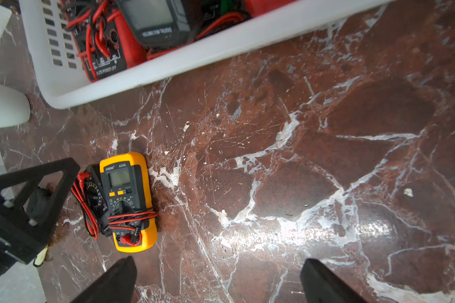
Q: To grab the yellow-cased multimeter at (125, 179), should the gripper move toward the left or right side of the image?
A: Left.
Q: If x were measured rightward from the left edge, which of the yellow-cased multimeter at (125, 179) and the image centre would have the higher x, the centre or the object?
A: The centre.
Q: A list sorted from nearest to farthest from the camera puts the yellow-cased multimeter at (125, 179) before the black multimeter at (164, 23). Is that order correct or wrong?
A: Wrong.
